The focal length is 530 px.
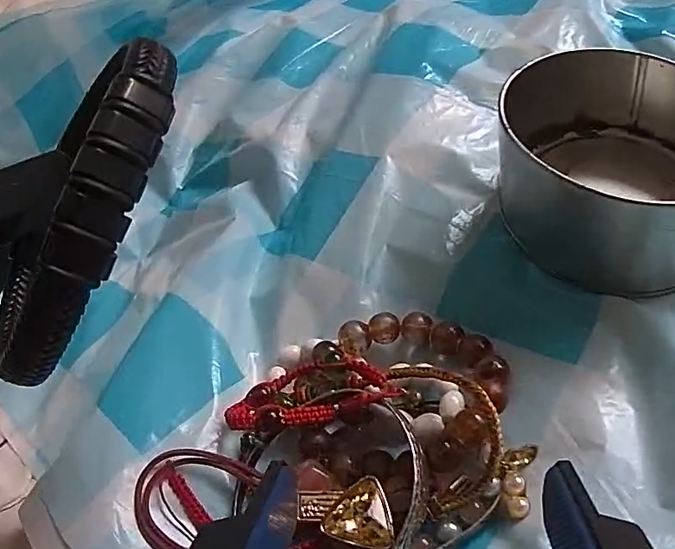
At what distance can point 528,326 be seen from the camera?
0.179 metres

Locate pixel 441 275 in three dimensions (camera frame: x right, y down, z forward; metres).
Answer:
(0.040, 0.000, 0.202)

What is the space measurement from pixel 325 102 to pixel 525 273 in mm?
160

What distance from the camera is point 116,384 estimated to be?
7.40 inches

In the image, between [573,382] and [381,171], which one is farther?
[381,171]

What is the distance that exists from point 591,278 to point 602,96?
9.1 cm

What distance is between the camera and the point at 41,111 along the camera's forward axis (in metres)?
0.357

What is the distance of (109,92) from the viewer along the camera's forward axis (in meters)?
0.085

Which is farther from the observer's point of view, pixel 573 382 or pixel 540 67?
pixel 540 67

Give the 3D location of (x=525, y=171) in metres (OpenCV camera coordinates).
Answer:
(0.062, -0.036, 0.170)

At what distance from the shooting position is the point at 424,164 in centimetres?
23.3

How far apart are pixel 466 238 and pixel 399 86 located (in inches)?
3.92

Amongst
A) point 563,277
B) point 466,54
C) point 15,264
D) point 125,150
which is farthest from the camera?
point 466,54

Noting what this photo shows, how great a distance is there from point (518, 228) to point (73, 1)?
0.370 meters

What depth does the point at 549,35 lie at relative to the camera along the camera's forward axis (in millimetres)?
268

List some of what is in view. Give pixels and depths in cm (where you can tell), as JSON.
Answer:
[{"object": "round metal tin", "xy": [627, 181], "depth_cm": 20.2}, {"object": "black braided bracelet", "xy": [91, 207]}]

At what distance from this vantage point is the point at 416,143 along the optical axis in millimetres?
238

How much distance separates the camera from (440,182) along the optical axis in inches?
8.97
